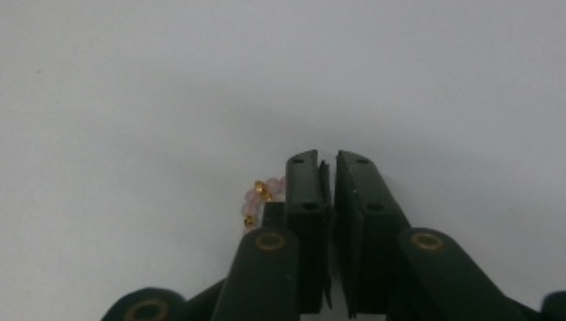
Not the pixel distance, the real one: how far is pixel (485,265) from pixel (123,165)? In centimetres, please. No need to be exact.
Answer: Around 11 centimeters, point to point.
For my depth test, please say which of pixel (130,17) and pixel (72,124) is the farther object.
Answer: The more distant is pixel (130,17).
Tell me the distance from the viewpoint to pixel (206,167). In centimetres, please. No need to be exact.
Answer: The camera is 12 centimeters from pixel (206,167).
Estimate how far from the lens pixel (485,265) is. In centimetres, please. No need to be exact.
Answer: Roughly 10 centimeters.
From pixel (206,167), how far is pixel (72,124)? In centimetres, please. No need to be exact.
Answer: Close to 5 centimeters.
